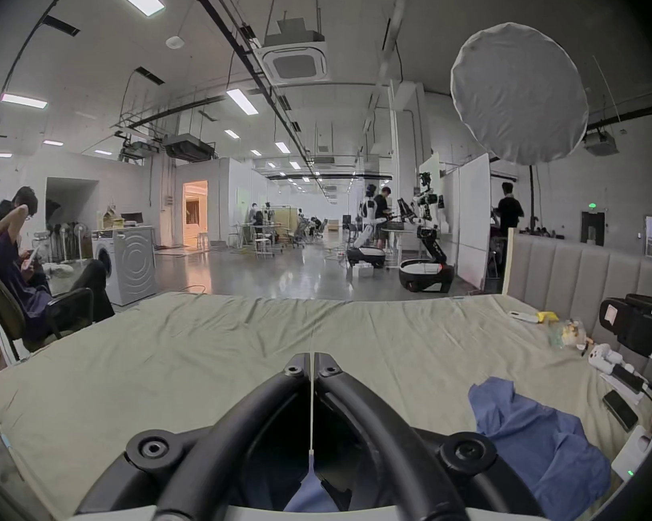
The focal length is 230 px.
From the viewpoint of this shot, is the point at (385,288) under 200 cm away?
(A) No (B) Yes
(A)
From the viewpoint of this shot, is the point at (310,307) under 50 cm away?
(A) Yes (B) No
(B)
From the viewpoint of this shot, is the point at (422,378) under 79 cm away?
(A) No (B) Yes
(B)
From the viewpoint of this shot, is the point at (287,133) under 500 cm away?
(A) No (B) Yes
(A)
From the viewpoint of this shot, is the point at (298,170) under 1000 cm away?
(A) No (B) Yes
(B)
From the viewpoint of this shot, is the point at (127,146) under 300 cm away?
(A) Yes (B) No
(B)
